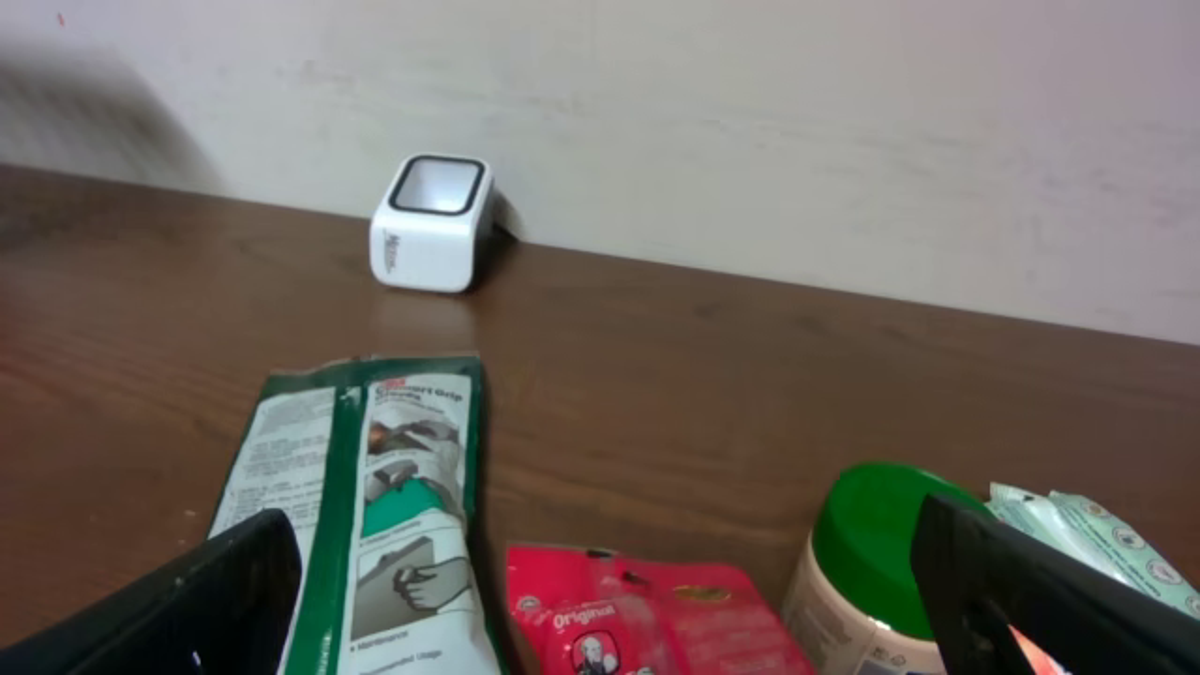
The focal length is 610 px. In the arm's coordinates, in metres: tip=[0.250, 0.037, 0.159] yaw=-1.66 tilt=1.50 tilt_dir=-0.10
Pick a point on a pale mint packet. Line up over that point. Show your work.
Pale mint packet: at (1060, 518)
Going straight down, the gripper lands: below the picture
Gap right in the picture ~ 0.227 m
Gap up in the picture ~ 0.142 m
Picture right, in the arm's axes = (cos(yaw), sin(yaw)) = (cos(-1.66), sin(-1.66)) = (-0.089, -0.996)
Picture up, in the arm's axes = (-sin(yaw), cos(yaw)) = (0.996, -0.089)
Move = gap right * picture right + gap up * picture up = 0.227 * (-0.089, -0.996) + 0.142 * (0.996, -0.089) = (0.121, -0.239) m
Goal = tip + move = (0.250, 0.037) + (0.121, -0.239) = (0.371, -0.202) m
Length of the move = sqrt(0.121**2 + (-0.239)**2) = 0.268 m
Lined up already (within 0.02 m)? 0.268 >= 0.02, so no
